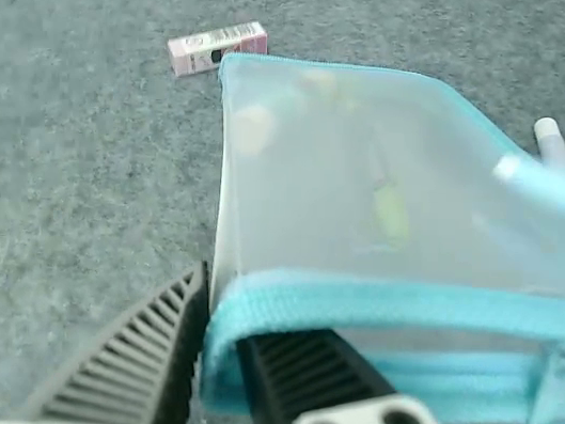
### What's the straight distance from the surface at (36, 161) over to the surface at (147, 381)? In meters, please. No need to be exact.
0.17 m

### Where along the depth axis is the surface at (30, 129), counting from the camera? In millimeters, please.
225 mm

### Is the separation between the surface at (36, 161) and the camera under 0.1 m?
no

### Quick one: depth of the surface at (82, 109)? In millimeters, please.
235 mm

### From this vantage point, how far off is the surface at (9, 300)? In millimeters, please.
183 mm

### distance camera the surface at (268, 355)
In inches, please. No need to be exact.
4 in

